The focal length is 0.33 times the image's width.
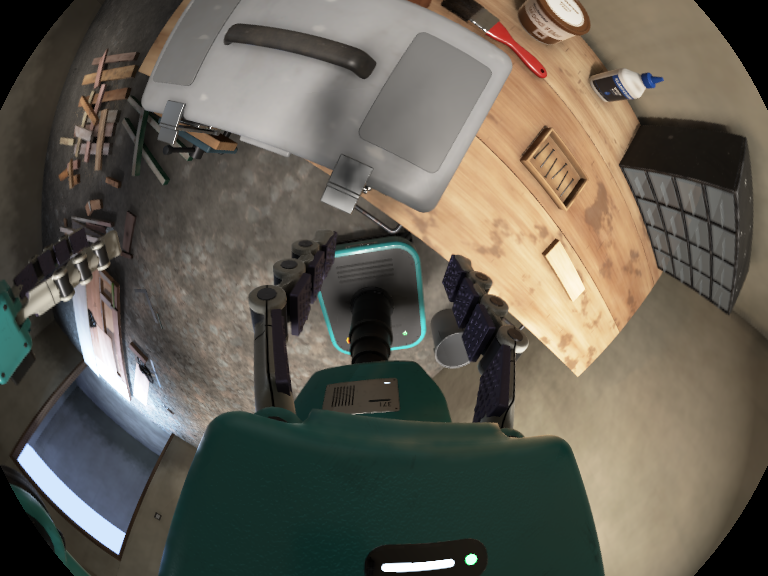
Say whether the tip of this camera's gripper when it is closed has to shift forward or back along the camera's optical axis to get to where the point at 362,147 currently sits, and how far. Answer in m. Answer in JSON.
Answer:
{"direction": "forward", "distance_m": 0.051}

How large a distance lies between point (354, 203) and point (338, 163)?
0.131ft

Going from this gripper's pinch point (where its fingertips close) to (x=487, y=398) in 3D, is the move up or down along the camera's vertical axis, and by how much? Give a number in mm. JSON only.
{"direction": "down", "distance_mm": 51}

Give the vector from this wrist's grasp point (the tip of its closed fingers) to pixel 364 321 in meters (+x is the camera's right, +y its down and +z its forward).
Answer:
(-0.073, 0.129, 0.736)

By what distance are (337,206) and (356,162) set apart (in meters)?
0.044

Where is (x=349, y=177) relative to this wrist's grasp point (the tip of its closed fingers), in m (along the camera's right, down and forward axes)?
(-0.035, -0.086, 0.059)

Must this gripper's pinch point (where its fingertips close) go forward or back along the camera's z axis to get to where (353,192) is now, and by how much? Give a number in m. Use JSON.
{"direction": "forward", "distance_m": 0.065}

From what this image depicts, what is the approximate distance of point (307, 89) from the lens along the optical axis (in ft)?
0.568

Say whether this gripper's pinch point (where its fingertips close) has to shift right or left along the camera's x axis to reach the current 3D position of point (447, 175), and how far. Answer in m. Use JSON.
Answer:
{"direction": "right", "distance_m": 0.054}

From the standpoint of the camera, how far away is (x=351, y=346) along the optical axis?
33.08 inches

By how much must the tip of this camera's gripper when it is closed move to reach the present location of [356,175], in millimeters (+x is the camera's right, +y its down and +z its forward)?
(-29, -87, 58)

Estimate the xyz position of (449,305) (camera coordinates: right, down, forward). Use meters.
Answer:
(0.376, 0.100, 1.429)

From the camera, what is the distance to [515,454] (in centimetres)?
3.9

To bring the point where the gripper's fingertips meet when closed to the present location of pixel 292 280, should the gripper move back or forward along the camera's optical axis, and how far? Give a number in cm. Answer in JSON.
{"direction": "back", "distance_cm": 4.9}

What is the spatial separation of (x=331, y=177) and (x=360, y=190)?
29mm

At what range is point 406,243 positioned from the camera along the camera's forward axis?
3.396 ft

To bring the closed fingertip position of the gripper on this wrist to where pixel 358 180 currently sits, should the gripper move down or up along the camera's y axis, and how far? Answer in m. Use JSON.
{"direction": "up", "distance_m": 0.083}

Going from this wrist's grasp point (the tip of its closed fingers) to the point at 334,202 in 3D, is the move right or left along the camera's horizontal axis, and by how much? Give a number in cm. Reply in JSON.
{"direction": "left", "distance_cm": 5.0}

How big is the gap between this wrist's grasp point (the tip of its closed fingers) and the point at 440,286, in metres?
1.263

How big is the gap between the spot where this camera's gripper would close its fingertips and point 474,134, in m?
0.161
